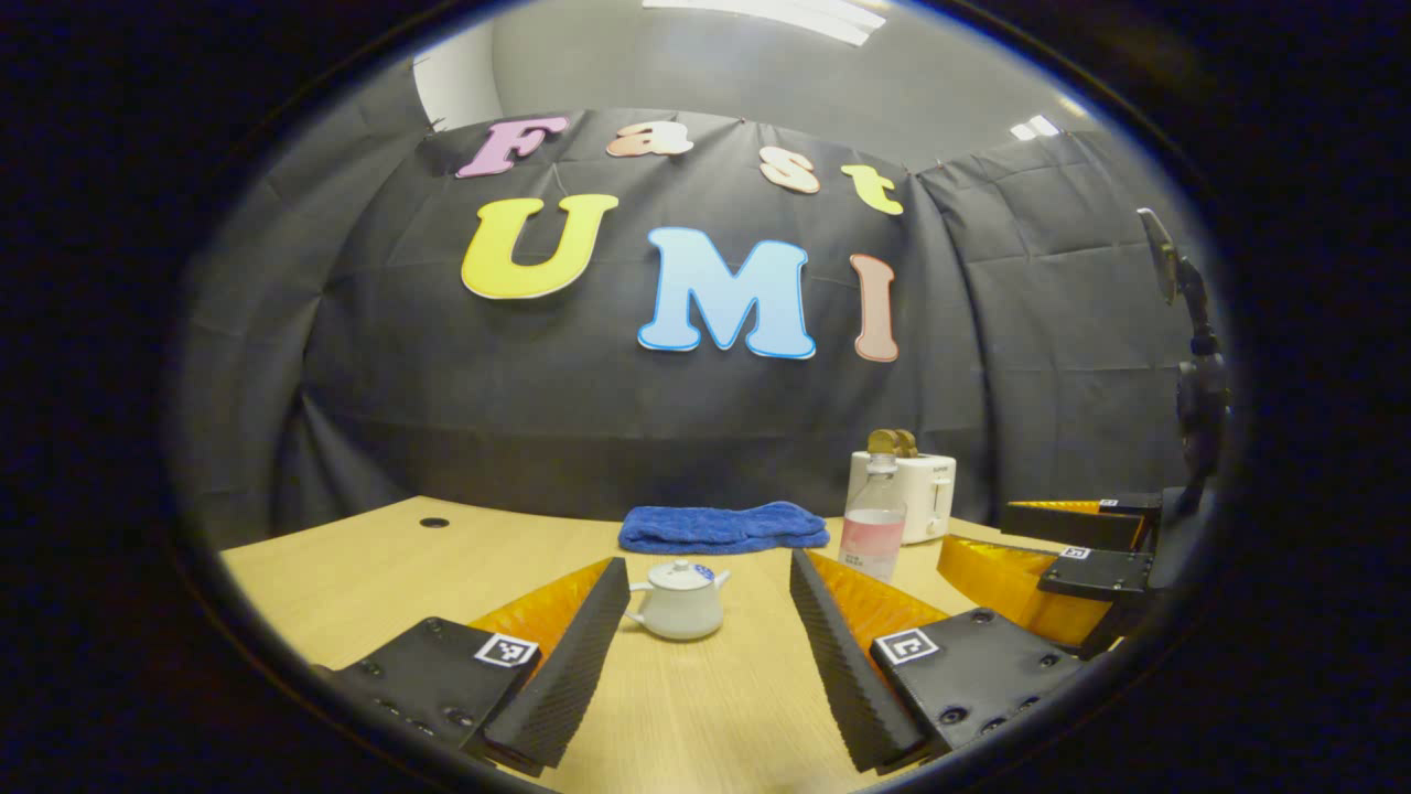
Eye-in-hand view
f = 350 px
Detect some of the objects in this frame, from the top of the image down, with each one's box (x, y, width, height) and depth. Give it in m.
- yellow letter U: [462, 194, 156, 105]; 0.610 m
- blue letter M: [638, 227, 178, 133]; 0.742 m
- white toaster: [848, 451, 108, 93]; 0.493 m
- plastic bottle: [839, 452, 67, 130]; 0.290 m
- blue towel: [618, 501, 211, 54]; 0.525 m
- white teapot: [625, 559, 105, 81]; 0.274 m

